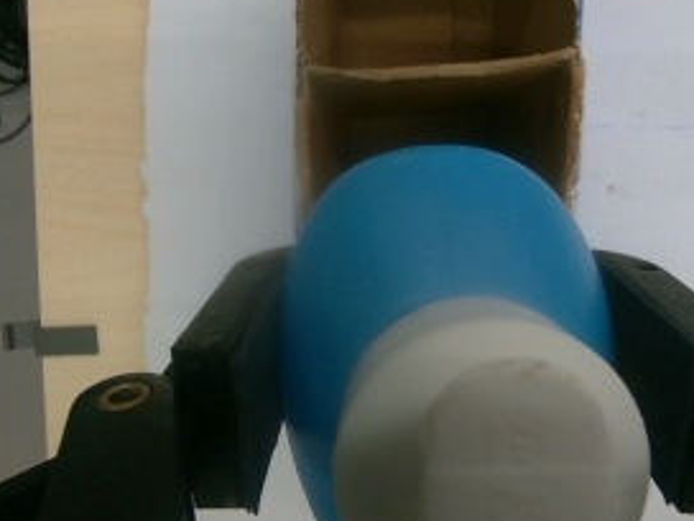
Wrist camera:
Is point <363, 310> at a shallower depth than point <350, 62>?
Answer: yes
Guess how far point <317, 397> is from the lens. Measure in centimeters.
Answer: around 8.1 cm
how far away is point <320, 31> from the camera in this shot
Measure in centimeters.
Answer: around 23.5 cm
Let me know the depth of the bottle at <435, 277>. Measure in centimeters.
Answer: around 7.5 cm
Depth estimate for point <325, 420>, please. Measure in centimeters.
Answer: around 8.0 cm
